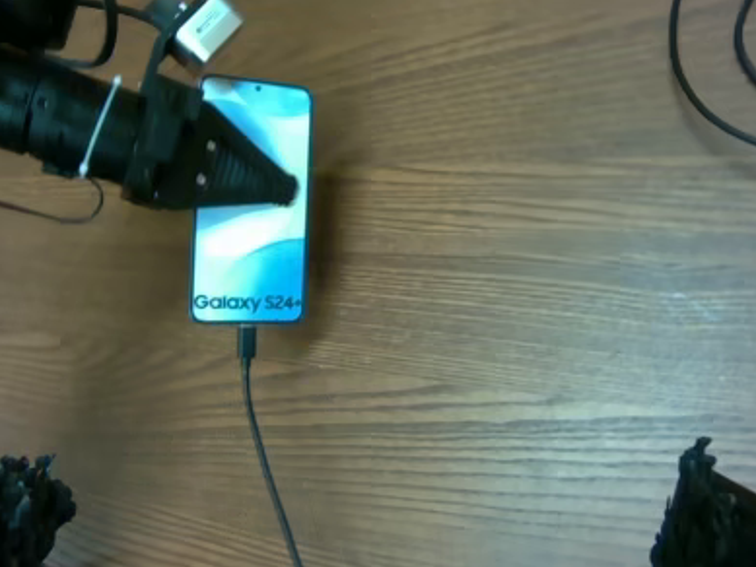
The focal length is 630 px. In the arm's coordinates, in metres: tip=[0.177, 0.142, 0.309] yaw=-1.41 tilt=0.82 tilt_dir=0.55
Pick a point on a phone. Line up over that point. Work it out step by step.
Phone: at (247, 284)
Spot straight below the gripper: (563, 476)
Offset right in the image ≈ -0.183 m
Offset up in the image ≈ 0.119 m
Image right, in the arm's axes = (cos(yaw), sin(yaw)) = (cos(-1.41), sin(-1.41)) = (0.160, -0.987)
Image up, in the arm's axes = (-sin(yaw), cos(yaw)) = (0.987, 0.160)
Move = offset right × image right + offset up × image up = -0.183 × (0.160, -0.987) + 0.119 × (0.987, 0.160) = (0.088, 0.200) m
Target = tip + move = (0.177, 0.142) + (0.088, 0.200) = (0.265, 0.342) m
Length of the move = √(0.088² + 0.200²) = 0.219 m
Lined up to begin with (within 0.02 m)? 0.219 ≥ 0.02, so no
